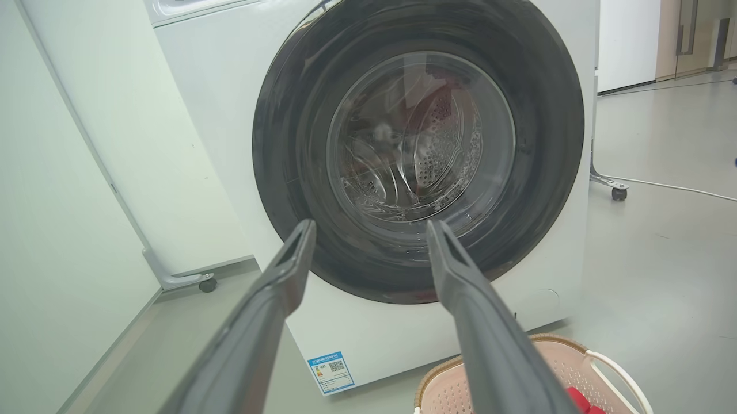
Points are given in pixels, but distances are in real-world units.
Estimate the distance that separates the spot at pixel (128,400) and the spot at pixel (578,280).
About 116.1 cm.
If you stretched a string from the spot at pixel (96,391) straight to the spot at pixel (232,78), how long would it be?
Around 91.6 cm, point to point.
Which one's further back, the spot at pixel (578,280) or the spot at pixel (232,78)?
Farther: the spot at pixel (578,280)
Tell me the distance from the viewpoint to the spot at pixel (96,391).
About 69.8 cm from the camera.
What distance is there between the spot at pixel (635,129) and the spot at pixel (411,124)?
About 226.8 cm apart.
The spot at pixel (635,129) is it farther from camera than the spot at pixel (411,124)? Answer yes or no.
yes
Looking at this photo, is the spot at pixel (128,400) farther from the camera than the spot at pixel (472,31)? Answer yes or no.
yes
